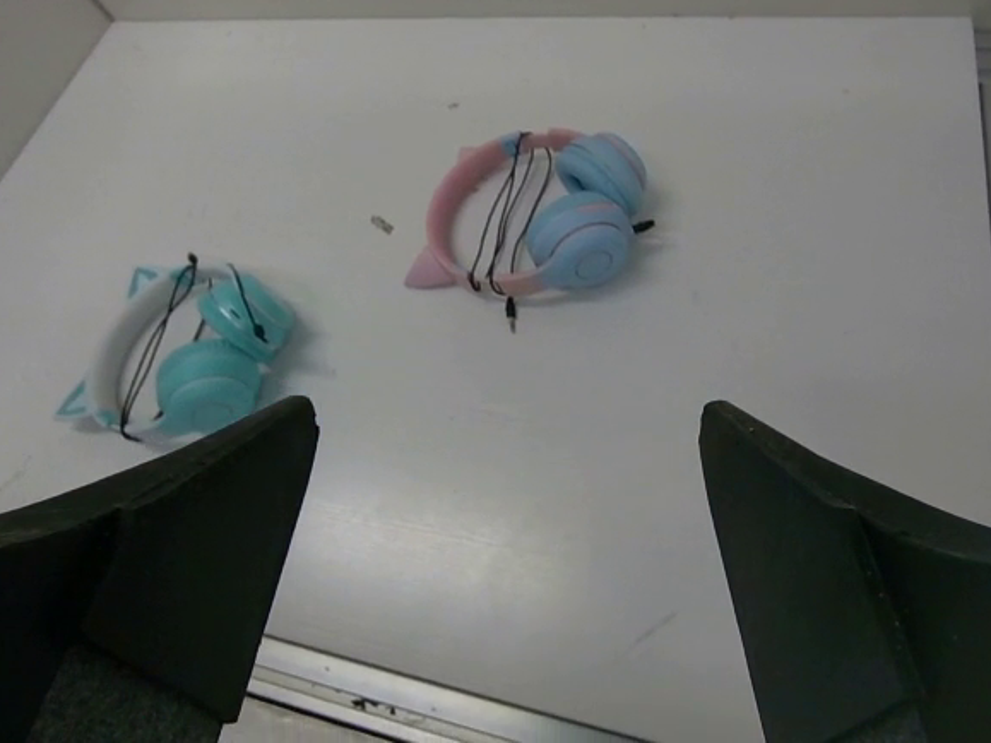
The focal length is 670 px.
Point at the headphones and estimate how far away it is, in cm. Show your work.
Pixel: (209, 379)
Endpoints: (143, 437), (237, 270)
Size in the image = sqrt((237 - 143)^2 + (437 - 270)^2) = 192 px
Actual size: about 16.8 cm
Distance = focal length * actual size / size in the image = 670 * 16.8 / 192 = 58.6 cm
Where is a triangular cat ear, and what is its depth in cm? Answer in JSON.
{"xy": [425, 273], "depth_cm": 62.9}
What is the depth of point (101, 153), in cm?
81.8
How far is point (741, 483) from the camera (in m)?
0.120
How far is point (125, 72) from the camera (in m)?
0.887
